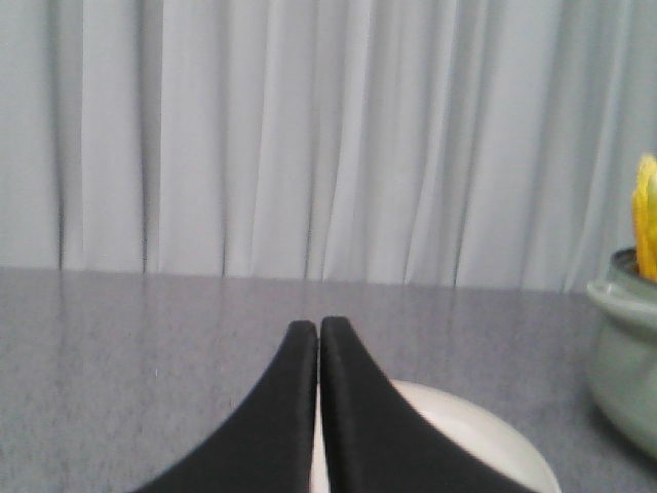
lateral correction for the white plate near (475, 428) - right
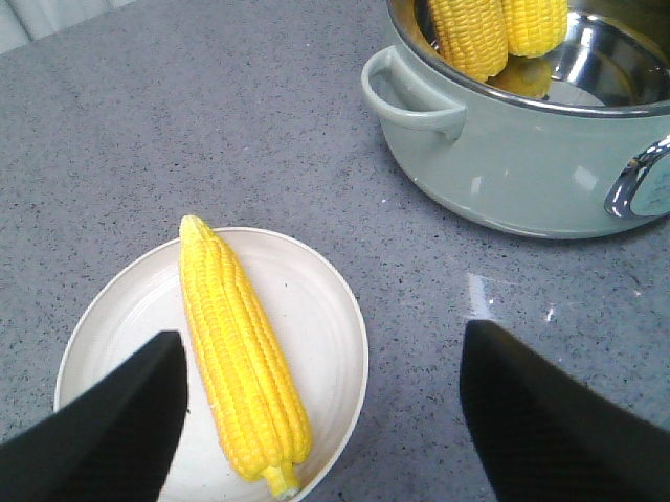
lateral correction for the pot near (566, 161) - right
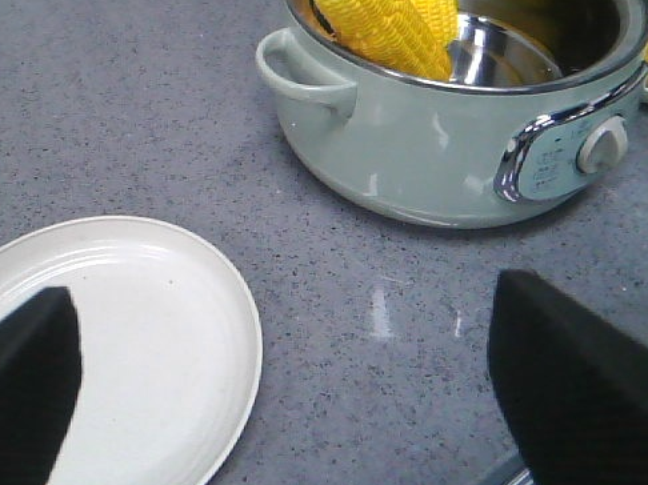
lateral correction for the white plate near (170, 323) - left
